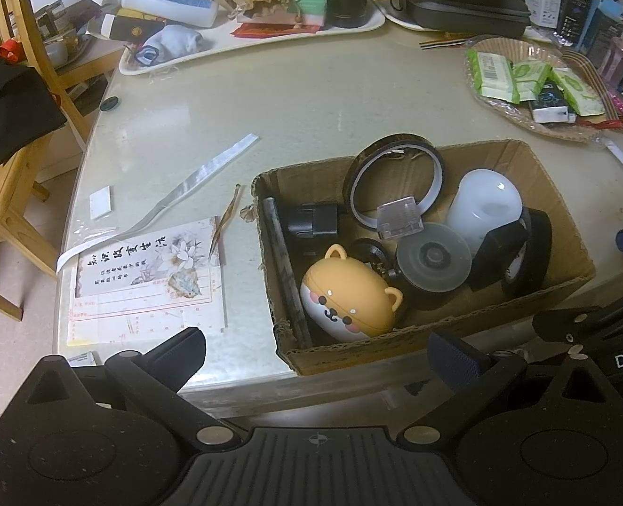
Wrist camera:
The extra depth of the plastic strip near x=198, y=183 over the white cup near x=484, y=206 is 95mm.
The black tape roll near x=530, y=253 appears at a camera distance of 212mm.
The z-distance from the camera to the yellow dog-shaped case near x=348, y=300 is 222mm.
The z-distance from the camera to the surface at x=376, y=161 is 249mm.
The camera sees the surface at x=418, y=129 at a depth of 364mm.
